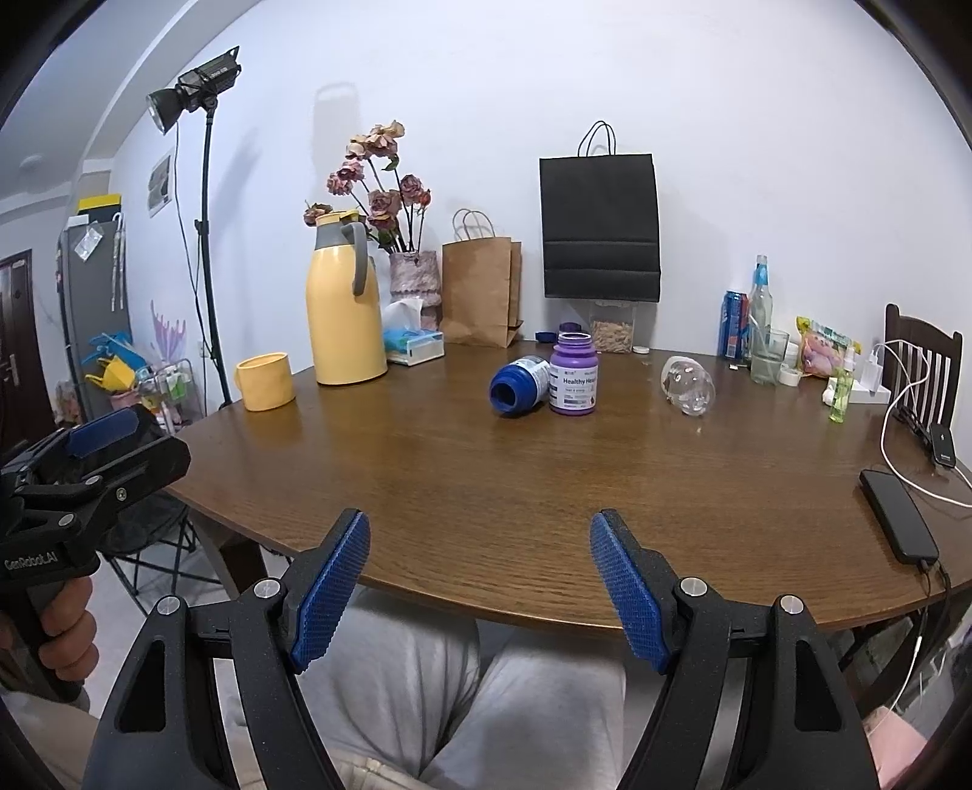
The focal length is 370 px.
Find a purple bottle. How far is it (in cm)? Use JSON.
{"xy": [575, 358], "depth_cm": 44.9}
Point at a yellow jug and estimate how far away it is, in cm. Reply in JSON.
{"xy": [342, 281], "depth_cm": 56.6}
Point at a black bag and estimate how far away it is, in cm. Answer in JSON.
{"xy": [599, 204], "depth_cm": 65.8}
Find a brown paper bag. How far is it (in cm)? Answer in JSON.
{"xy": [480, 270], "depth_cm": 84.7}
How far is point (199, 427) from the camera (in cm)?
48.3
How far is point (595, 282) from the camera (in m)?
0.722
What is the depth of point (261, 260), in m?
1.145
